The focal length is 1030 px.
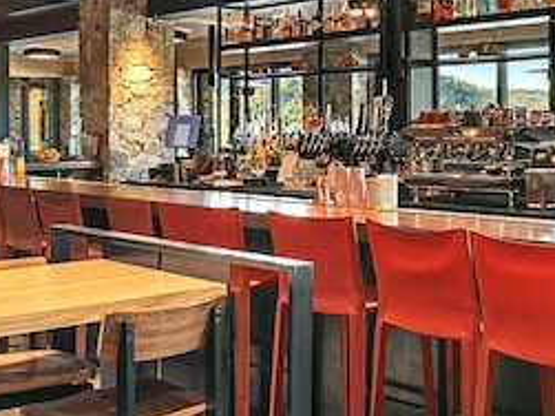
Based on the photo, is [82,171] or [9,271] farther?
[82,171]

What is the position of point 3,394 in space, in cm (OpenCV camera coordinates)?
(-74, 51, 282)

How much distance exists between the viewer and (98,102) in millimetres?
10734

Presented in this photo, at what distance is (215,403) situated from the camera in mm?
2571

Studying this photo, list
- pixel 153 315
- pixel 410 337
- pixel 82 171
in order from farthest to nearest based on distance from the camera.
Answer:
pixel 82 171 → pixel 410 337 → pixel 153 315

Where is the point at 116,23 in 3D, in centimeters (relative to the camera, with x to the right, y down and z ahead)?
(-163, -187, 1064)

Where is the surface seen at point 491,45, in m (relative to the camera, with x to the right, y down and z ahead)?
(1.83, -1.38, 8.74)

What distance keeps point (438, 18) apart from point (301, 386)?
5.69 metres

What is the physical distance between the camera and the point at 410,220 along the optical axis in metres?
3.77

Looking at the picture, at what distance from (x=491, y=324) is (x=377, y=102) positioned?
3619 millimetres

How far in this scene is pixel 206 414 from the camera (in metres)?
2.58

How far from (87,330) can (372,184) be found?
1368 millimetres

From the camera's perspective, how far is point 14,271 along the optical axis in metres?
3.09

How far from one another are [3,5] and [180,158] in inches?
185

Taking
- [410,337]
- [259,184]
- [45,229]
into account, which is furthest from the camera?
[259,184]

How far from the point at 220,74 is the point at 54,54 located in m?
9.11

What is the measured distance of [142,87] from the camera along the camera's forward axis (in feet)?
35.6

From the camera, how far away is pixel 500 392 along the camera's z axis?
3451 mm

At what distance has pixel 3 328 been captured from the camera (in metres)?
2.31

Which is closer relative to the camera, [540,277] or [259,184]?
[540,277]

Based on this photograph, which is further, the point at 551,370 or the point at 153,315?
the point at 551,370

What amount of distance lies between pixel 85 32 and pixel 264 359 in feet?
23.8

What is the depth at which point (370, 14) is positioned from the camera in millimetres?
8635
